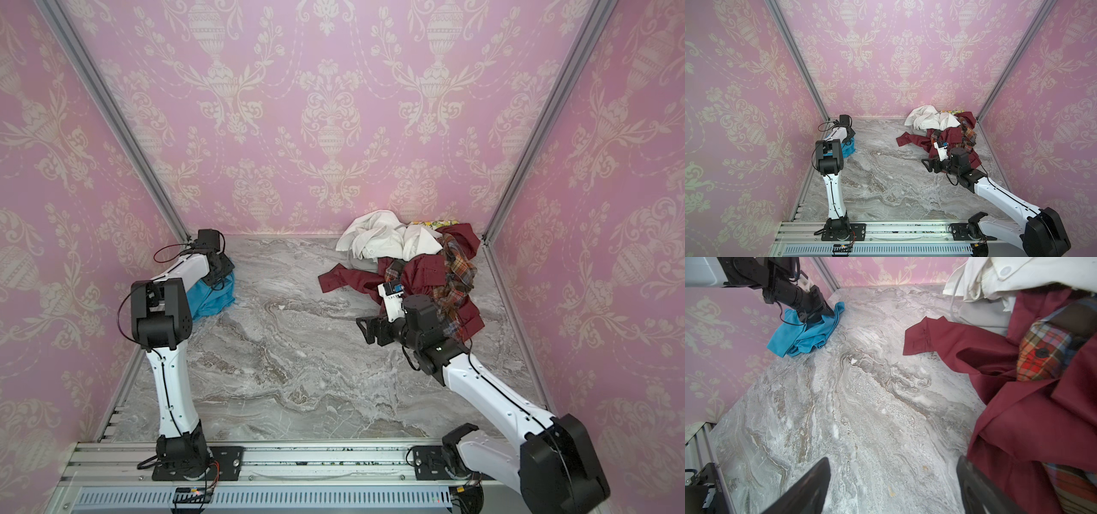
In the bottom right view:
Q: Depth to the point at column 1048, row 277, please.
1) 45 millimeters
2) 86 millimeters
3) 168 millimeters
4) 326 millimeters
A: 3
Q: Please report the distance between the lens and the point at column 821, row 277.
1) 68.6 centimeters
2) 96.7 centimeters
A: 1
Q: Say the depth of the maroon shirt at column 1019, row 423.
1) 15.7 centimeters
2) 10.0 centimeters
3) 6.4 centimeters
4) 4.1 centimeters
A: 1
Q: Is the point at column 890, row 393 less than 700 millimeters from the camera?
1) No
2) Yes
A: 2
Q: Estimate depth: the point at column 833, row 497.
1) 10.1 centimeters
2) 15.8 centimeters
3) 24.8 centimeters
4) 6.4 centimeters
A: 3
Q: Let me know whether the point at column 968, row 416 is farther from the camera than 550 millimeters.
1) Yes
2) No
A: 2
